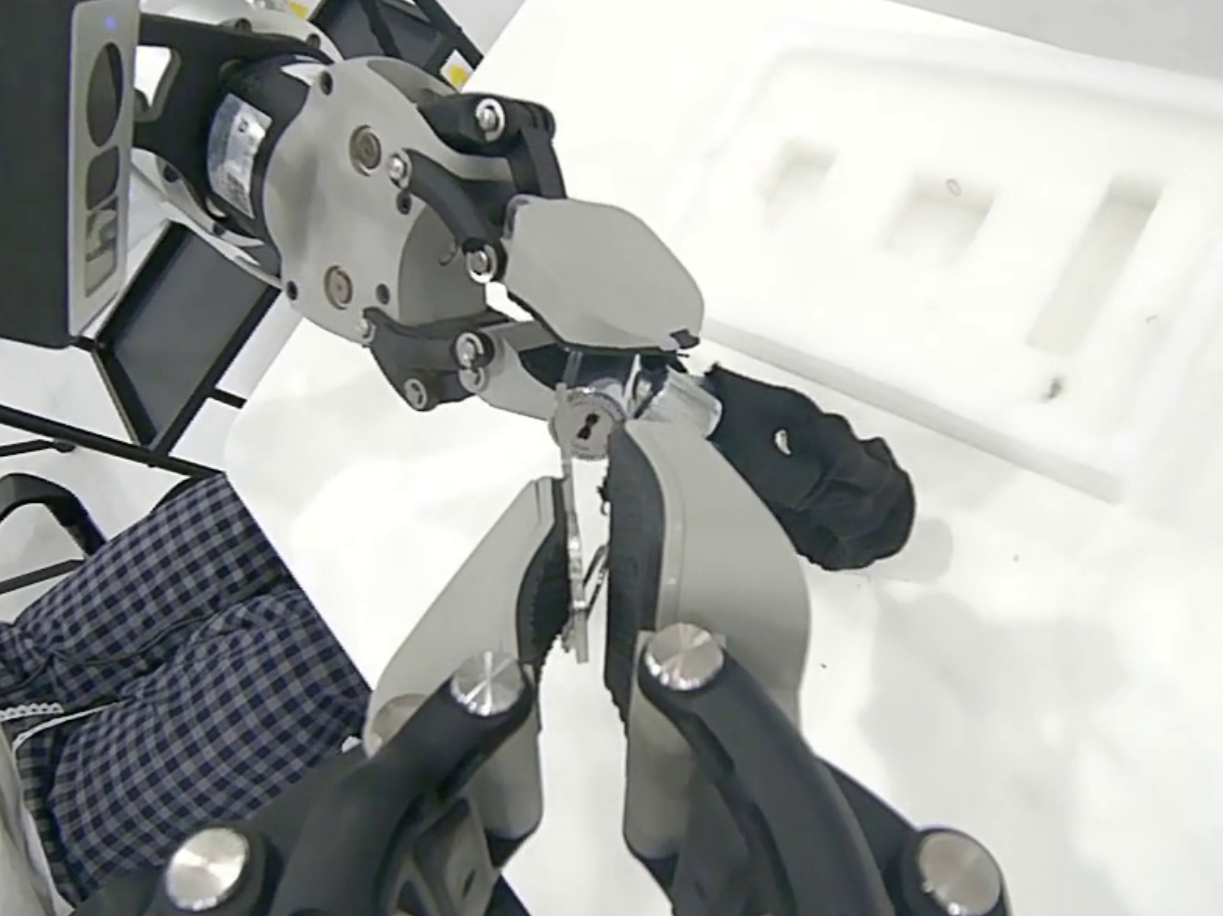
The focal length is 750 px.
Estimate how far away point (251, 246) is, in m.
0.235
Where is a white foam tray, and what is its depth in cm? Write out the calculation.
Position in the image: (1002, 243)
Edge pixels: (892, 411), (1039, 47)
Size in the image = √((1039 - 892)² + (411 - 47)²) = 393 px
Real size ≈ 21.6 cm
Depth = focal length × real size / size in the image = 750 × 21.6 / 393 = 41.2 cm
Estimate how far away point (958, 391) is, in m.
0.373
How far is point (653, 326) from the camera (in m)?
0.173
